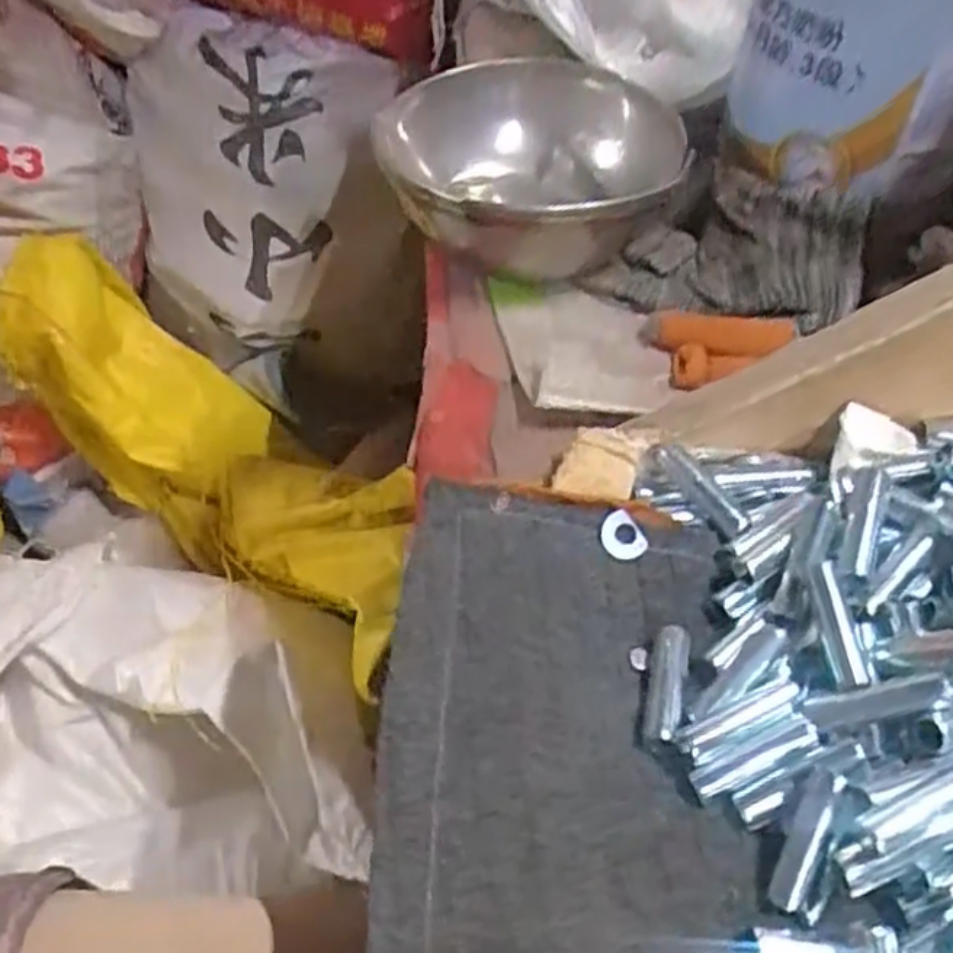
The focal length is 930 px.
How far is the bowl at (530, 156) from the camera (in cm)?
47.0
